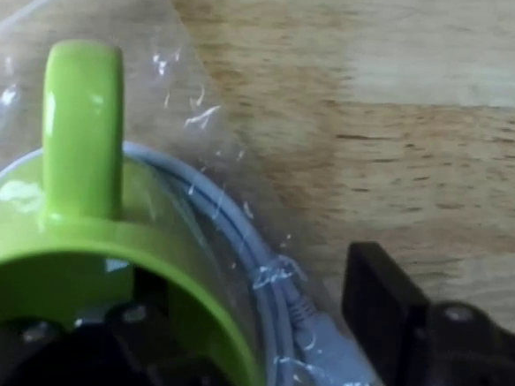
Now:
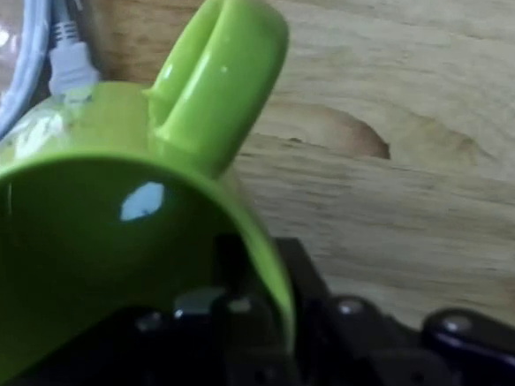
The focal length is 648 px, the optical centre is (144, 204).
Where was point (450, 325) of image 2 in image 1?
on the gripper
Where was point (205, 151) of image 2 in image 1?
moved
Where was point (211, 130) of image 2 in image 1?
moved
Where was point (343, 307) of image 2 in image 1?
on the gripper
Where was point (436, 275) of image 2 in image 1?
out of view
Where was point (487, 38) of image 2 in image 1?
out of view
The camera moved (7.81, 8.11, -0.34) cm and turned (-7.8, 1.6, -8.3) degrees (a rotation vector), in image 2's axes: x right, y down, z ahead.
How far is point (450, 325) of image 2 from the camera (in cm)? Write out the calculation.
Same point in image 1: it moves with the camera, so can't triangulate
Depth by eye ≈ 11.9 cm
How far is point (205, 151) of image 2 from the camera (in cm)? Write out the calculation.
Same point in image 1: it moved, so can't triangulate
Depth by eye ≈ 13.9 cm
